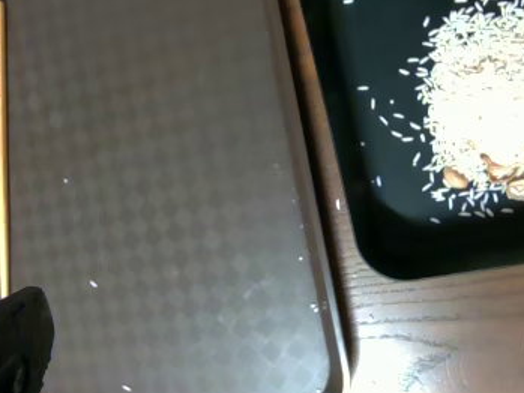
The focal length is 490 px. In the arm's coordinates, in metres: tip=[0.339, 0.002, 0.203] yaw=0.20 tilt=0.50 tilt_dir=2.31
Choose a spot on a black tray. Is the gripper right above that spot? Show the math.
Black tray: at (365, 209)
Spot straight below the gripper: (380, 211)
Error right in the picture: about -0.008 m
Error up in the picture: about 0.002 m
Picture right, in the arm's axes = (cos(yaw), sin(yaw)) = (cos(0.20), sin(0.20)) = (0.980, 0.199)
Picture up, in the arm's axes = (-sin(yaw), cos(yaw)) = (-0.199, 0.980)
Move = error right * picture right + error up * picture up = -0.008 * (0.980, 0.199) + 0.002 * (-0.199, 0.980) = (-0.008, 0.000) m
Target = tip + move = (0.339, 0.002) + (-0.008, 0.000) = (0.331, 0.002) m
Distance to move = sqrt((-0.008)^2 + 0.000^2) = 0.008 m
Lined up (within 0.02 m)? 0.008 < 0.02, so yes
